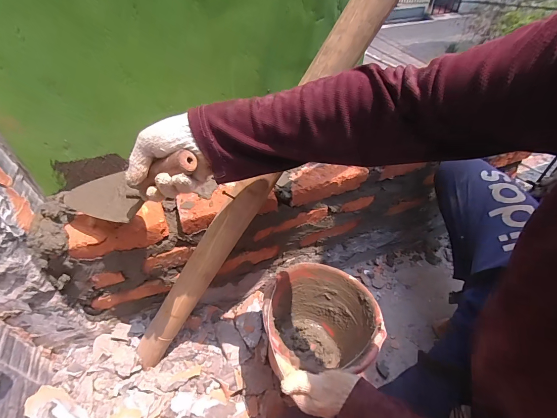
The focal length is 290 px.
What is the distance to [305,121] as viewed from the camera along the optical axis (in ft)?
1.111

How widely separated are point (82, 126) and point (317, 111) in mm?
408

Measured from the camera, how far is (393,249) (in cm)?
89.4

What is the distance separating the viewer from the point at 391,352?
0.690 meters

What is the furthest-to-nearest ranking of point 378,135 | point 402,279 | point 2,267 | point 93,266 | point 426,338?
point 402,279
point 426,338
point 93,266
point 2,267
point 378,135

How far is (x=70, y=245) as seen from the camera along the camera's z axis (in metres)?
0.512

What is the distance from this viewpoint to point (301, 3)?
0.489 metres

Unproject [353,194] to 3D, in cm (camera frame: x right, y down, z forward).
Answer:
(18.2, -3.5, 71.2)

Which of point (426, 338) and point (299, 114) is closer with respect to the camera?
point (299, 114)

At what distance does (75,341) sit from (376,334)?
2.031 feet

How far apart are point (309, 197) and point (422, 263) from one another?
46.6 cm

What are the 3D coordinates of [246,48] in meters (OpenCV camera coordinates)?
(-0.056, -0.277, 0.508)

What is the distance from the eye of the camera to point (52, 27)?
40.1 cm

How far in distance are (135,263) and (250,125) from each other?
39.4 centimetres

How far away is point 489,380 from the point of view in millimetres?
308

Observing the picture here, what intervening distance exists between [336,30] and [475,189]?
416 mm

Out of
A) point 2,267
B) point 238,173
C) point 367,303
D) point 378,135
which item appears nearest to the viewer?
point 378,135

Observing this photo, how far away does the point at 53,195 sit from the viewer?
552mm

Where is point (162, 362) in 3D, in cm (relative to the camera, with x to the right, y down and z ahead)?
(-25.4, 33.7, 64.8)

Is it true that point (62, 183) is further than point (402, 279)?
No

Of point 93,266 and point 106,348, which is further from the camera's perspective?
point 106,348

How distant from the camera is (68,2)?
0.390m

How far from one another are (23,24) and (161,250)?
39.3 centimetres
